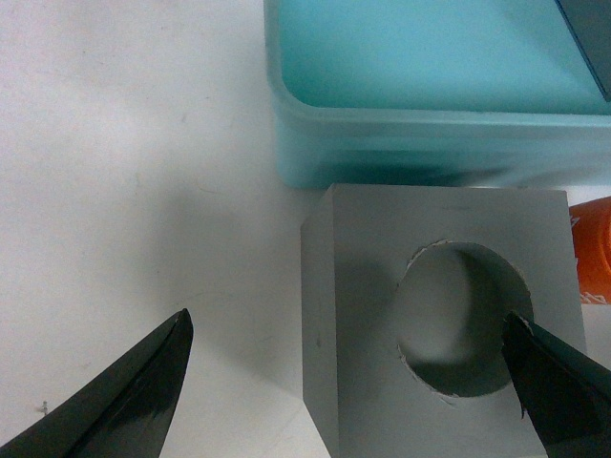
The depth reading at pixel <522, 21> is 10 inches.
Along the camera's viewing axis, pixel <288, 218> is 8 inches out.
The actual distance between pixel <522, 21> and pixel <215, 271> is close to 10 inches.
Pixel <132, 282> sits 7 inches from the camera.
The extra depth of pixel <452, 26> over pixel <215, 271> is 2 inches.
